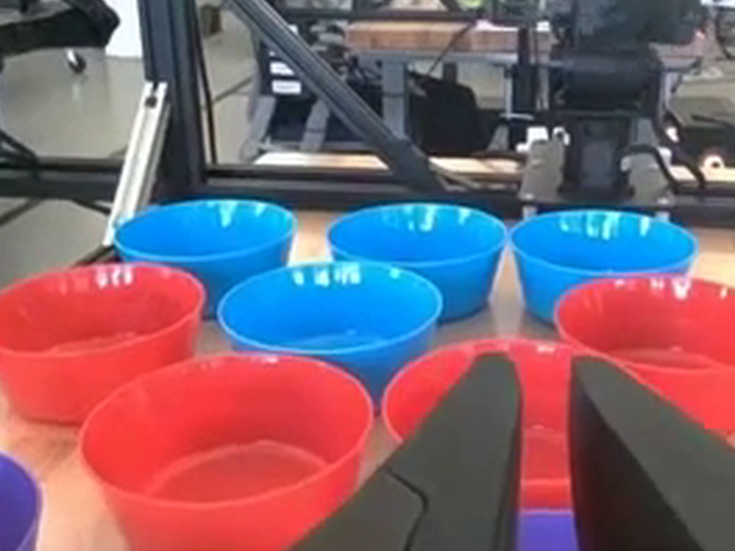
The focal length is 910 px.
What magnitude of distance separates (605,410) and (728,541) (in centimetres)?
2.6

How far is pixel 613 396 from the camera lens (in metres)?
0.089

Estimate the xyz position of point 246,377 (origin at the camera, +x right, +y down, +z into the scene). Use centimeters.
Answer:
(-6.2, 5.2, 47.6)

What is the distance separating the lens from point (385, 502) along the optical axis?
0.223 ft

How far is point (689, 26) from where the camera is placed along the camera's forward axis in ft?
1.733

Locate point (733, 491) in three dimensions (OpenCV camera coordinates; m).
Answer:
(0.029, 0.017, 0.068)

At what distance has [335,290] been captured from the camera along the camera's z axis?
588mm

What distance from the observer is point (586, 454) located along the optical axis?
93mm

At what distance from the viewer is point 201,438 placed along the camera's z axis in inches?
18.75

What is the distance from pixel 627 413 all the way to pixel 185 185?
72.8cm

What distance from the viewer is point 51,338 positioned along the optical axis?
1.878 ft

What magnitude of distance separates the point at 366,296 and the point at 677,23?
25.7cm

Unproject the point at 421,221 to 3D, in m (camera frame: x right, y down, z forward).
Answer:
(0.042, -0.042, 0.684)

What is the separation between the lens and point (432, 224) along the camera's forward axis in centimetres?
68.2

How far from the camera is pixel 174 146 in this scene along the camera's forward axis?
77.4 centimetres
